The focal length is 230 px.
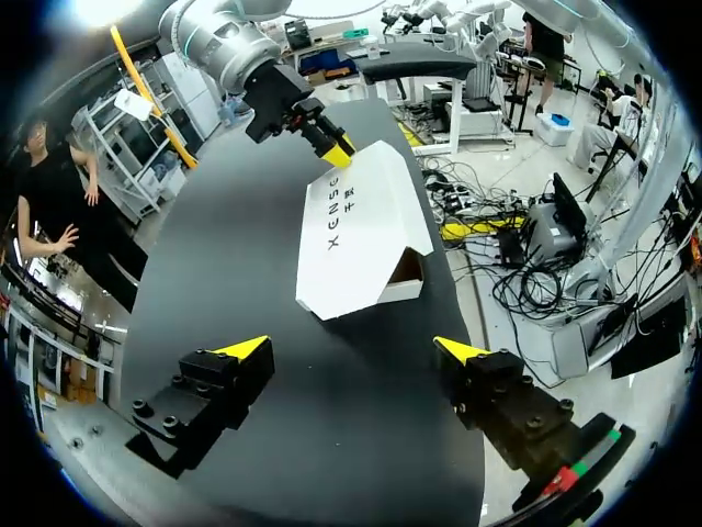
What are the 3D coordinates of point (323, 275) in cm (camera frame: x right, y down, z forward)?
(-3.2, 1.8, 24.5)

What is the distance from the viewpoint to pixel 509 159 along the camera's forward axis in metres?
1.417

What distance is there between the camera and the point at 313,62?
298.4 centimetres

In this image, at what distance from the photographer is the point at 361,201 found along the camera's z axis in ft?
0.816

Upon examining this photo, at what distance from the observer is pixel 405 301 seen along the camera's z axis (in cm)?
26.9

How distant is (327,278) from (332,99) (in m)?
2.458

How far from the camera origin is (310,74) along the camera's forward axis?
308.1 cm

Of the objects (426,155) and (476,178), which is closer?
(476,178)

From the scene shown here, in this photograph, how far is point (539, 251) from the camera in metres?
0.799

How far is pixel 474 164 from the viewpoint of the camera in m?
1.440

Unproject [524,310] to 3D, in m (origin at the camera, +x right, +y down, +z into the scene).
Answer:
(0.734, 0.222, 0.773)

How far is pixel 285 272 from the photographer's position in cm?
32.5

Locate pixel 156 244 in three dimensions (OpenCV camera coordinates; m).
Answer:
(-0.539, -0.038, 0.466)

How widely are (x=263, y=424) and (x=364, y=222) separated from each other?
27.0cm

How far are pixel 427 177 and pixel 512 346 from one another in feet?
3.724

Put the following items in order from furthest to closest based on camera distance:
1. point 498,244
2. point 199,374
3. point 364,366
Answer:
point 498,244 → point 364,366 → point 199,374

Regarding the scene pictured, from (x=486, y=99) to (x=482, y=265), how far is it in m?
1.469

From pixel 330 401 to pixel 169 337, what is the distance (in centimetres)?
32.0

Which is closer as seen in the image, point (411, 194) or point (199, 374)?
point (199, 374)

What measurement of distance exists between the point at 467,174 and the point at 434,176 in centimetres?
26.4

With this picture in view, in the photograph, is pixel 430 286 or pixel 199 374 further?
pixel 430 286

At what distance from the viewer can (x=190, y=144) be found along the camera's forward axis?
9.041 ft

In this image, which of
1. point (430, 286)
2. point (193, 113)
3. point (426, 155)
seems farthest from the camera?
point (193, 113)
